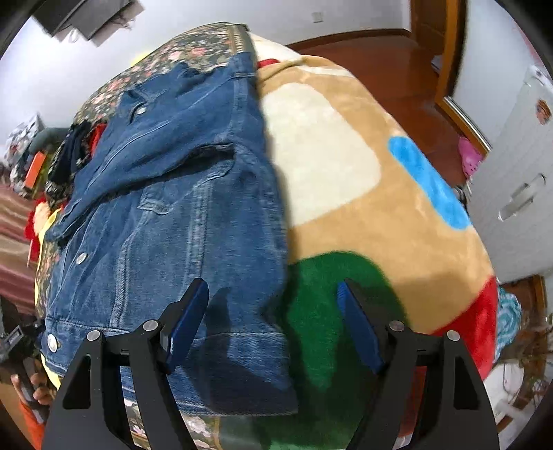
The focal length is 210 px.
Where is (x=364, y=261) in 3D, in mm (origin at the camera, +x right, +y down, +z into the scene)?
(56, 19, 117)

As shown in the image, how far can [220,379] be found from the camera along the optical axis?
8.8 centimetres

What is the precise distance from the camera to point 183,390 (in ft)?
0.29

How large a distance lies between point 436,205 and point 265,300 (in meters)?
0.13

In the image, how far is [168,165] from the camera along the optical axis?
0.20 m

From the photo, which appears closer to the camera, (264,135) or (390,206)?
(390,206)

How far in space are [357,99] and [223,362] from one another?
0.26 metres

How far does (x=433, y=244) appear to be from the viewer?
0.346ft

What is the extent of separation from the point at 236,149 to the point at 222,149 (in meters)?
0.02

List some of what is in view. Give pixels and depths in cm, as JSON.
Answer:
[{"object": "plush blanket", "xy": [363, 207], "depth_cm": 13.5}]

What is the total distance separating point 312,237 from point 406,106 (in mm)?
1110

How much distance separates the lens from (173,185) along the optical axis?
0.629 feet

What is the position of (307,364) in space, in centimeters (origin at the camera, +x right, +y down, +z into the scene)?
(2.1, 7.5, 10.0)

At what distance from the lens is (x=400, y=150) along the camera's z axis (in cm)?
14.6

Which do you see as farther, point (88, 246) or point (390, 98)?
point (390, 98)

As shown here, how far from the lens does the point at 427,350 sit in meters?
0.06

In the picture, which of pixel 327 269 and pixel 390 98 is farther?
pixel 390 98

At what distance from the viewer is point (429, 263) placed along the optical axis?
101 millimetres
